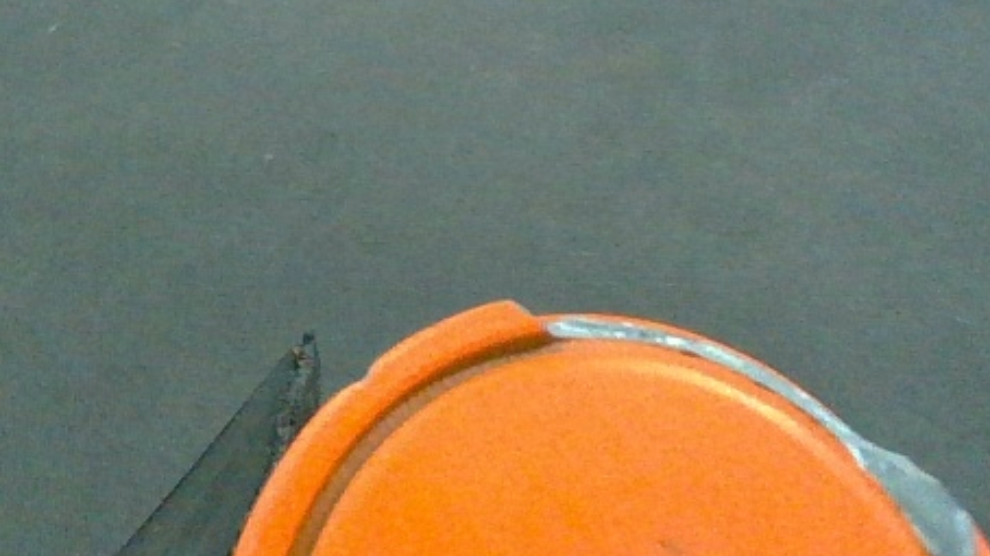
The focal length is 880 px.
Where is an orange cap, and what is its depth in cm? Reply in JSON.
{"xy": [539, 498], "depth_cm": 6.6}
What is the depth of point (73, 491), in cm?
28.5
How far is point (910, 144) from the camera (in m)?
0.408
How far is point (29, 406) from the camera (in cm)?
31.0
